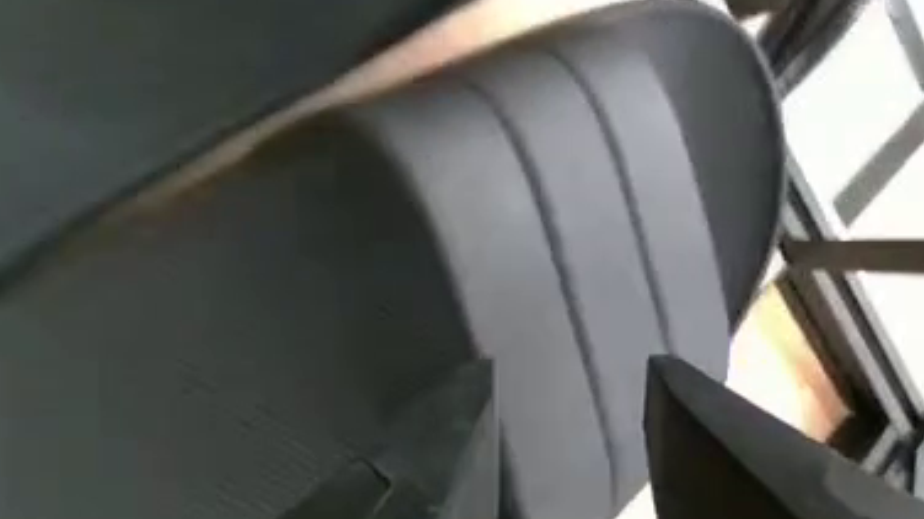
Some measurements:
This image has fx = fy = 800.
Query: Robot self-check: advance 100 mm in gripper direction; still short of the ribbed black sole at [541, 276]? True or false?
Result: False.
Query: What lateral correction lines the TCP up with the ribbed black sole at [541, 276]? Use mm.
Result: Left by 3 mm.
